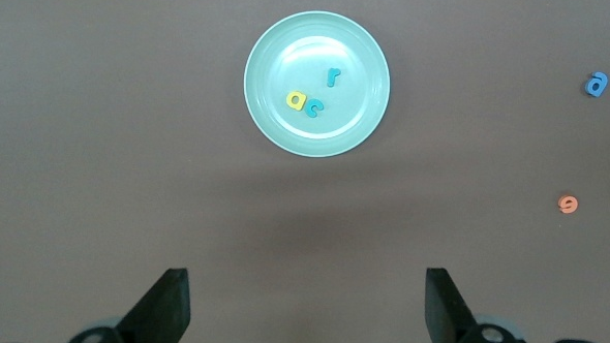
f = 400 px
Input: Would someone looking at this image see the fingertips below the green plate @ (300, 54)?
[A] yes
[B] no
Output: A
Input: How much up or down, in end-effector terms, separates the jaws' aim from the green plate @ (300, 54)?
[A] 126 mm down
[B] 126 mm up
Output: B
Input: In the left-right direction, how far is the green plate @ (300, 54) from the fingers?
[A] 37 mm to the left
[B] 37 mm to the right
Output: A
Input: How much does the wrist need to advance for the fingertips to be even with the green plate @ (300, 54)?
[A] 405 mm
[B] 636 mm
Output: A
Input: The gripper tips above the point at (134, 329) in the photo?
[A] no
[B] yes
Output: B
